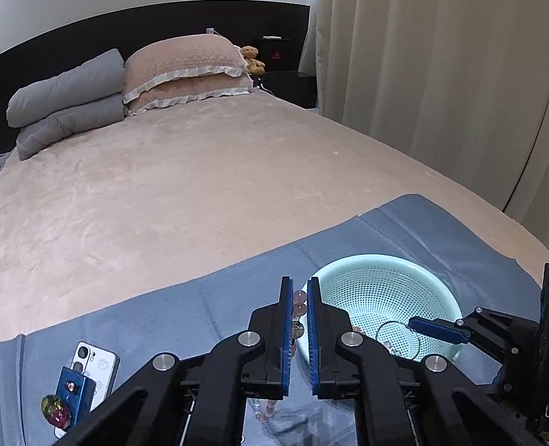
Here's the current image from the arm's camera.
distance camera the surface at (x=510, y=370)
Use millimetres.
About 129 mm from the camera.
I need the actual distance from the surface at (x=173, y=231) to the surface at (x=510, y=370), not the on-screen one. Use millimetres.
Roughly 531 mm.
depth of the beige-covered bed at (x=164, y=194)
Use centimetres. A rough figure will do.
Close to 59 cm.
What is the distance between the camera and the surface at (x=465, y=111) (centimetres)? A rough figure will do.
Roughly 92 cm.
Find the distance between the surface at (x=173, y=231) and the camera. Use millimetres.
The depth is 497 mm.
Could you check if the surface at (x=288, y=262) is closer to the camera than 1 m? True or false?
True
